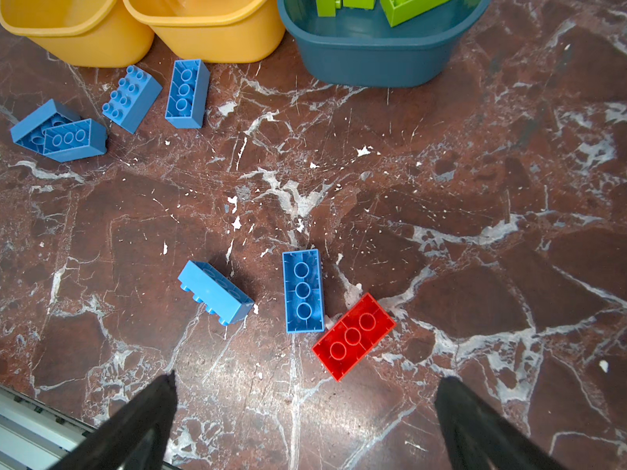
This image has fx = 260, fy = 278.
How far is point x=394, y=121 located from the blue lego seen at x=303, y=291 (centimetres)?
17.5 centimetres

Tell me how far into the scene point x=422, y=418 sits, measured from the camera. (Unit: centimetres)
21.6 centimetres

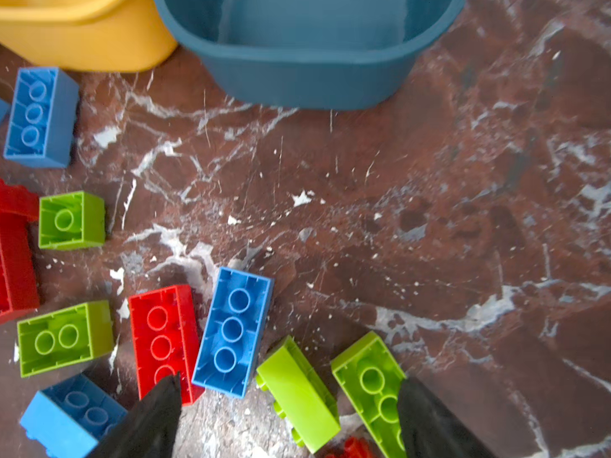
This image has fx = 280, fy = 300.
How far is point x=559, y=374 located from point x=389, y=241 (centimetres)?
11.8 centimetres

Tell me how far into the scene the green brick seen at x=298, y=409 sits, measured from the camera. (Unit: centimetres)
14.9 centimetres

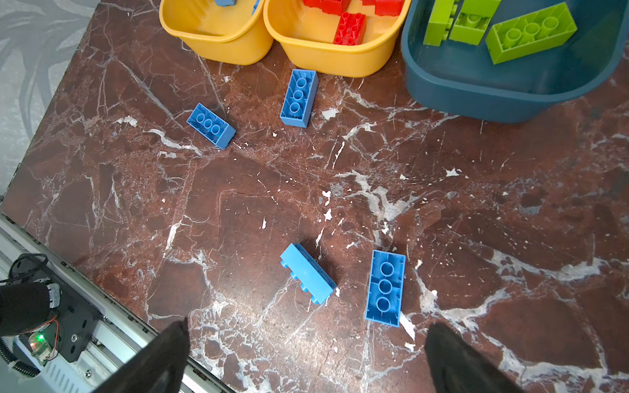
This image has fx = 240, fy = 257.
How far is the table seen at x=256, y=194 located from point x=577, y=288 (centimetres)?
33.7 centimetres

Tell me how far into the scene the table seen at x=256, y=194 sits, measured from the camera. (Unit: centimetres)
31.7 centimetres

